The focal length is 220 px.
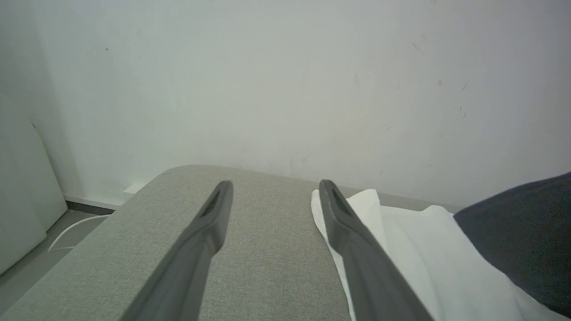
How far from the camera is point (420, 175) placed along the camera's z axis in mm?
639

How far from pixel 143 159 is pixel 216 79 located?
1.203 feet

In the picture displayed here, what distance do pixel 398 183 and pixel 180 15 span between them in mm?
729

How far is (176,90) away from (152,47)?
11.4 centimetres

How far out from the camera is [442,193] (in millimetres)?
660

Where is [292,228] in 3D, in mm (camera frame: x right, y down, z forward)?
(16, 112, 333)

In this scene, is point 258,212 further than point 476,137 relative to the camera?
No

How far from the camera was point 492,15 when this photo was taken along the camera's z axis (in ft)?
1.481

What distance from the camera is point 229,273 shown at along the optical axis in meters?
0.257

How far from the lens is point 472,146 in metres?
0.590

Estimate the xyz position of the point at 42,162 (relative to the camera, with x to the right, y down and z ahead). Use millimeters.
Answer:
(-745, 23, 648)

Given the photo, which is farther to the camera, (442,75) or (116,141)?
(116,141)

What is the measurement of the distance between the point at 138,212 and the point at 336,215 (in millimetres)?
366

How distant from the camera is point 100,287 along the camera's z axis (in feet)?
0.766

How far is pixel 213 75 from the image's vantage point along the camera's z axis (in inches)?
21.85

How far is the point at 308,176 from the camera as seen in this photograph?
664 mm

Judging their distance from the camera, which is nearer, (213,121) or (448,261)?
(448,261)

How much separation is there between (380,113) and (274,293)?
1.627 feet

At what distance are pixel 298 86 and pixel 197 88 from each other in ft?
0.863

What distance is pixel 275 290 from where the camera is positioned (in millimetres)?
243

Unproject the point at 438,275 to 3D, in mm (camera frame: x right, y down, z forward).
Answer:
(201, 156, 274)

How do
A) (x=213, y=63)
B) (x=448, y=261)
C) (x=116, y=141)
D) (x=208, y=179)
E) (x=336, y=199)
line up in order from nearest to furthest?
1. (x=336, y=199)
2. (x=448, y=261)
3. (x=208, y=179)
4. (x=213, y=63)
5. (x=116, y=141)

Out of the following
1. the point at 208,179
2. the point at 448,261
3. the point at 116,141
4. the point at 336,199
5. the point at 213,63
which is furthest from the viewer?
the point at 116,141
